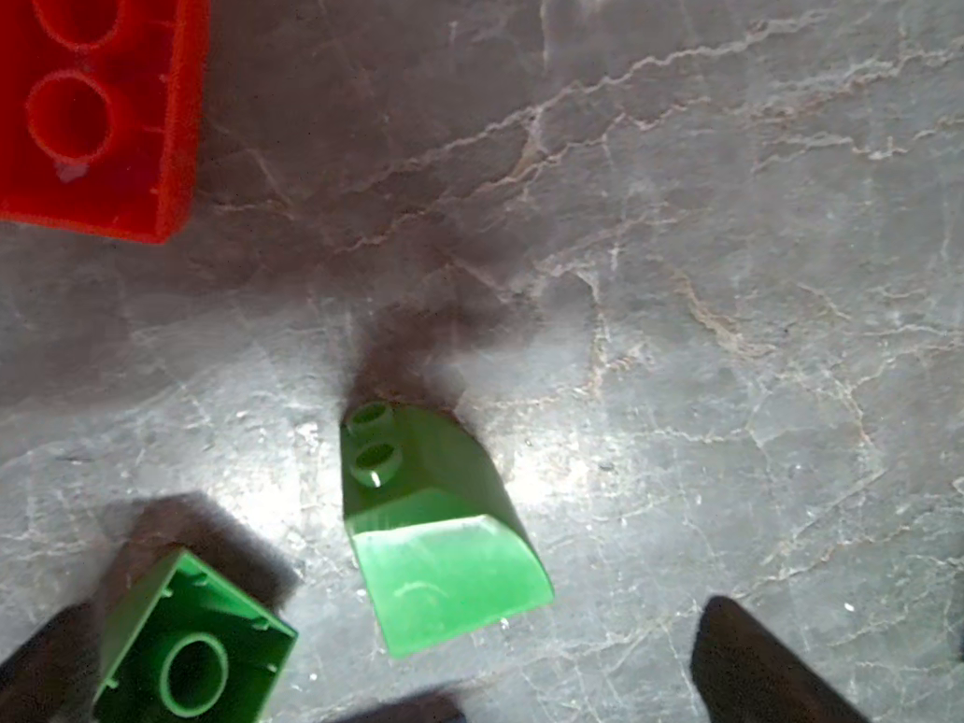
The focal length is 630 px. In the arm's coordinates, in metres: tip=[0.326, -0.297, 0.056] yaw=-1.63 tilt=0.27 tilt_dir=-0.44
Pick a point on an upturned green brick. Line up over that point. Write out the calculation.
Upturned green brick: pixel (191, 677)
Spot straight below the gripper: (381, 565)
Offset right in the picture ≈ -0.038 m
Offset up in the picture ≈ -0.033 m
Picture right, in the arm's axes = (cos(yaw), sin(yaw)) = (cos(-1.63), sin(-1.63)) = (-0.059, -0.998)
Picture up, in the arm's axes = (-sin(yaw), cos(yaw)) = (0.998, -0.059)
Move = offset right × picture right + offset up × picture up = -0.038 × (-0.059, -0.998) + (-0.033) × (0.998, -0.059) = (-0.031, 0.040) m
Target = tip + move = (0.326, -0.297) + (-0.031, 0.040) = (0.295, -0.257) m
Length of the move = √((-0.031)² + 0.040²) = 0.051 m
Lined up already (within 0.02 m)? 0.051 ≥ 0.02, so no
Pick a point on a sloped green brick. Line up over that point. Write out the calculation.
Sloped green brick: pixel (430, 546)
Spot straight below the gripper: (381, 565)
Offset right in the picture ≈ 0.009 m
Offset up in the picture ≈ 0.004 m
Picture right, in the arm's axes = (cos(yaw), sin(yaw)) = (cos(-1.63), sin(-1.63)) = (-0.059, -0.998)
Picture up, in the arm's axes = (-sin(yaw), cos(yaw)) = (0.998, -0.059)
Move = offset right × picture right + offset up × picture up = 0.009 × (-0.059, -0.998) + 0.004 × (0.998, -0.059) = (0.003, -0.009) m
Target = tip + move = (0.326, -0.297) + (0.003, -0.009) = (0.329, -0.306) m
Length of the move = √(0.003² + (-0.009)²) = 0.009 m
Lined up already (within 0.02 m)? 0.009 < 0.02, so yes
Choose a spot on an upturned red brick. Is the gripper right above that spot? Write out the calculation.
Upturned red brick: pixel (79, 47)
Spot straight below the gripper: (381, 565)
Offset right in the picture ≈ -0.045 m
Offset up in the picture ≈ 0.081 m
Picture right, in the arm's axes = (cos(yaw), sin(yaw)) = (cos(-1.63), sin(-1.63)) = (-0.059, -0.998)
Picture up, in the arm's axes = (-sin(yaw), cos(yaw)) = (0.998, -0.059)
Move = offset right × picture right + offset up × picture up = -0.045 × (-0.059, -0.998) + 0.081 × (0.998, -0.059) = (0.083, 0.040) m
Target = tip + move = (0.326, -0.297) + (0.083, 0.040) = (0.409, -0.257) m
Length of the move = √(0.083² + 0.040²) = 0.092 m
Lined up (within 0.02 m)? 0.092 ≥ 0.02, so no
